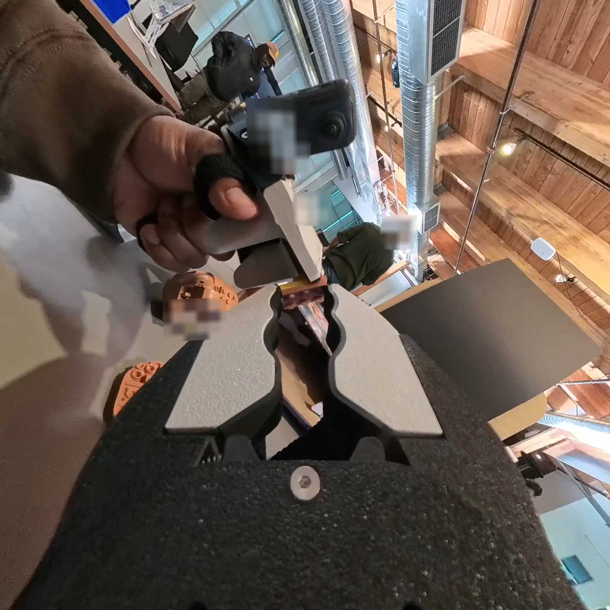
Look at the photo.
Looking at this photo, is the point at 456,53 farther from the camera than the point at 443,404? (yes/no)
Yes.
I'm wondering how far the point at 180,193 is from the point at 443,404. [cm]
19.8
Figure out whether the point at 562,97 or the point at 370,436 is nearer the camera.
point at 370,436
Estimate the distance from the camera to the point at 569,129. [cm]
201.8
